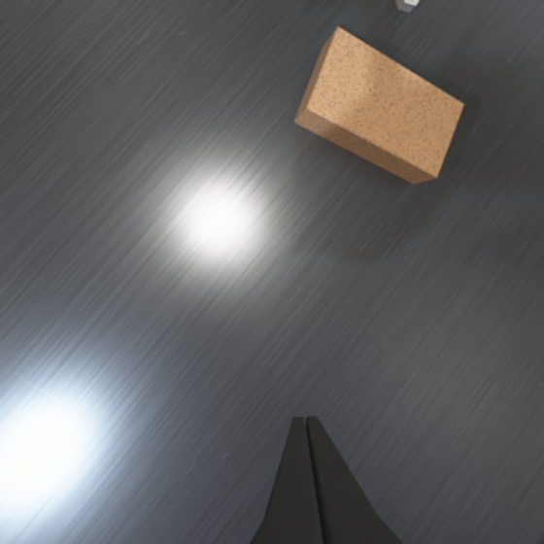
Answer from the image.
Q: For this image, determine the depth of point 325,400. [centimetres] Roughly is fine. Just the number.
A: 23
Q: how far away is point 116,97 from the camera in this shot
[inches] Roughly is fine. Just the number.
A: 7
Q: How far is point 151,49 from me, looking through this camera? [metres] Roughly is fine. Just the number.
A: 0.19
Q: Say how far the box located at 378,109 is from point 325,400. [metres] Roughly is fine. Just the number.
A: 0.18
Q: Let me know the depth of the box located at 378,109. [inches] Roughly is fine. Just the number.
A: 8
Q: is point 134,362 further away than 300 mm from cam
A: nope
